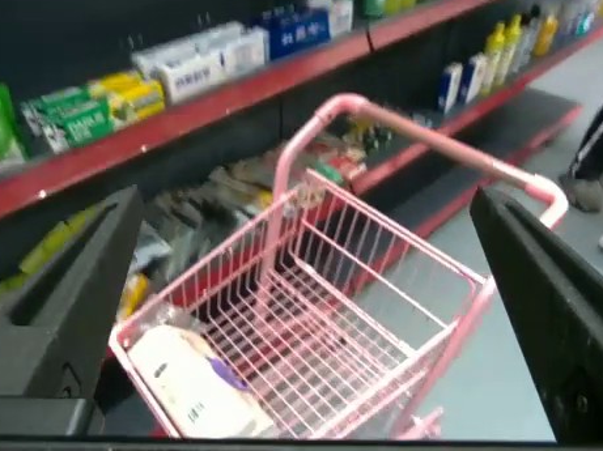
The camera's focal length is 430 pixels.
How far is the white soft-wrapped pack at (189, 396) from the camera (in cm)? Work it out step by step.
Real size ≈ 7.7 cm
Edge pixels: (169, 415), (217, 373)
Apparent size = √((217 - 169)² + (415 - 373)²) = 64 px
Depth = focal length × real size / apparent size = 430 × 7.7 / 64 = 51.7 cm
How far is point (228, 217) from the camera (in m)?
1.04
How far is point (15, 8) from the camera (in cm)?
77.6
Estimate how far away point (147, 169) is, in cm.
106.7
